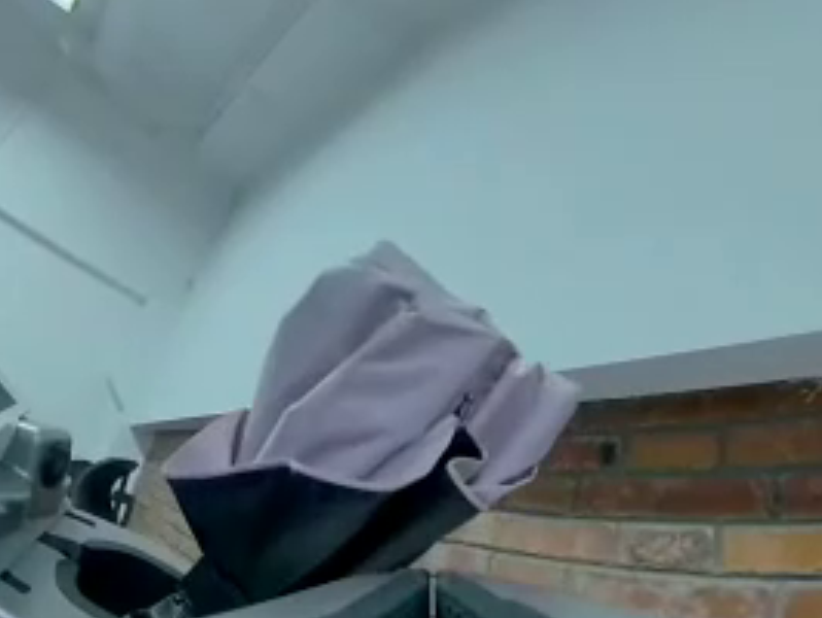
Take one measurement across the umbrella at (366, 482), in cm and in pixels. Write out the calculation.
True span ≈ 7.2 cm
Edges: (253, 394), (438, 539)
Span in pixels = √((438 - 253)² + (539 - 394)²) = 235 px
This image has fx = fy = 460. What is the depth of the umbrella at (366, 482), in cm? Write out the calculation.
Distance = focal length · true span / span in pixels = 460 · 7.2 / 235 = 14.1 cm
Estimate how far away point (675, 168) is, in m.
0.549
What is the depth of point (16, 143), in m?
2.102
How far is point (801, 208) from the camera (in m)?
0.399
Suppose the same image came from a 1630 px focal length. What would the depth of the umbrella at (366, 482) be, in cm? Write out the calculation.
Distance = focal length · true span / span in pixels = 1630 · 7.2 / 235 = 49.9 cm
